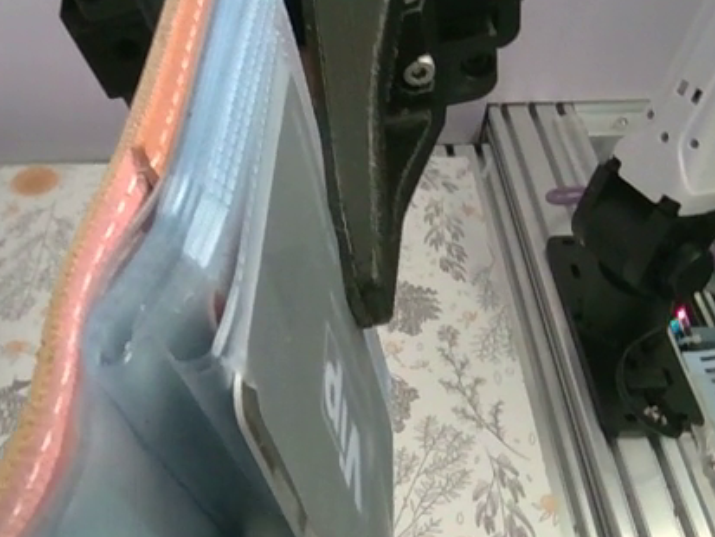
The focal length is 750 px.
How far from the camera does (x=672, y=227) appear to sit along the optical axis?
47.6 centimetres

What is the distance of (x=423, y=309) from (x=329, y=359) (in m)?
0.52

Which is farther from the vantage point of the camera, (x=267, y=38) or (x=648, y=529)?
(x=648, y=529)

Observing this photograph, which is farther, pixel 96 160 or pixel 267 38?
pixel 96 160

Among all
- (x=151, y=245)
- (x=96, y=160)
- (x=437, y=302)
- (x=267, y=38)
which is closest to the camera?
(x=151, y=245)

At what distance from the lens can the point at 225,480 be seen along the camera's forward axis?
0.07 m

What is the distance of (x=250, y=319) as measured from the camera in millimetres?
70

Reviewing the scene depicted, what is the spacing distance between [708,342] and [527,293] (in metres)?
0.14

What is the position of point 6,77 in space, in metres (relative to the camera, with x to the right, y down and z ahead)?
(-0.362, -0.196, 0.754)

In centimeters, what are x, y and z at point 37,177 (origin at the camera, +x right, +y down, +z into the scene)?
(-32.0, -9.0, 72.8)

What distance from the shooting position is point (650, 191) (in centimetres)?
48.3

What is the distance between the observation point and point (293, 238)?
8.8 centimetres

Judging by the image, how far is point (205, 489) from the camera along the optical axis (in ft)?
0.24

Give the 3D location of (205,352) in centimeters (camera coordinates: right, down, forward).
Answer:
(-1.3, 0.7, 6.3)

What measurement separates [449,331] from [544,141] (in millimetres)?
279

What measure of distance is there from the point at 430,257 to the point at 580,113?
0.916 ft

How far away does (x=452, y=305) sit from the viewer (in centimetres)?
62.5

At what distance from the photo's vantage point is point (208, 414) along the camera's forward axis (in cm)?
6.6

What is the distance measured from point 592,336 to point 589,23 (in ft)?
1.16

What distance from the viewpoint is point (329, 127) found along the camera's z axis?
0.409 ft

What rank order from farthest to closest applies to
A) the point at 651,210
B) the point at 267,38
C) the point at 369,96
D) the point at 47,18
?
1. the point at 47,18
2. the point at 651,210
3. the point at 369,96
4. the point at 267,38

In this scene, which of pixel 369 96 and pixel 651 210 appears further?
pixel 651 210

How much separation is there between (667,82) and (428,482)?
292 mm
